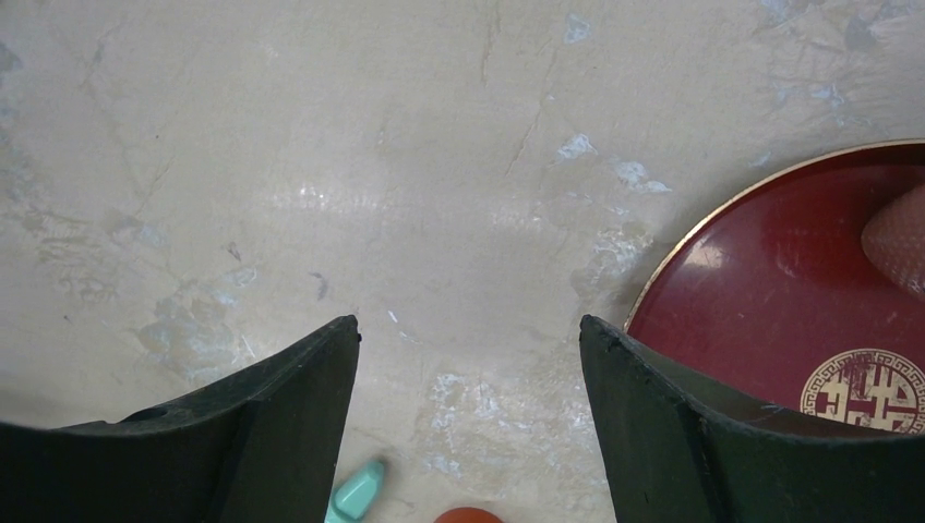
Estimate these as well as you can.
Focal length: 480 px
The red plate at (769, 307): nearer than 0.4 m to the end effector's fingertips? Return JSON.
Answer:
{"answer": true}
